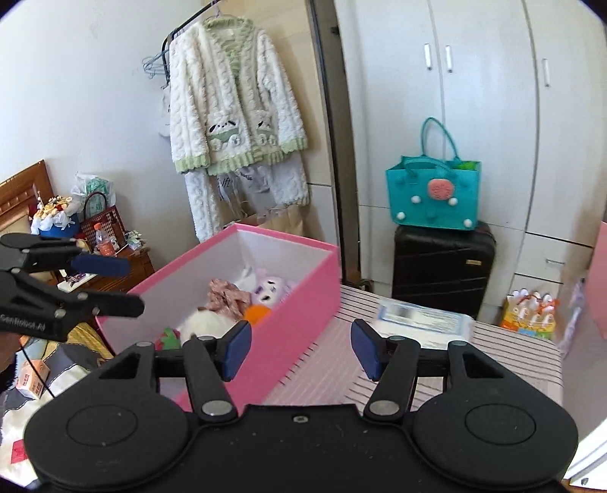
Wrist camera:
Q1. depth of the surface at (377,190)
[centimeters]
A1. Approx. 103.1 centimeters

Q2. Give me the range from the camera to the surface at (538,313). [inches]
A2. Approx. 30.7 inches

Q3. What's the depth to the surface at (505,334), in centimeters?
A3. Approx. 31.4 centimeters

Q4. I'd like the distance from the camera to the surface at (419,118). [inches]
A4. Approx. 31.6 inches

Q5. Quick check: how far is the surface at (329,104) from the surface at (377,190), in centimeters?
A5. Approx. 40.3 centimeters

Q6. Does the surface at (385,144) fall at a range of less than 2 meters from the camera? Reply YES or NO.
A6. YES

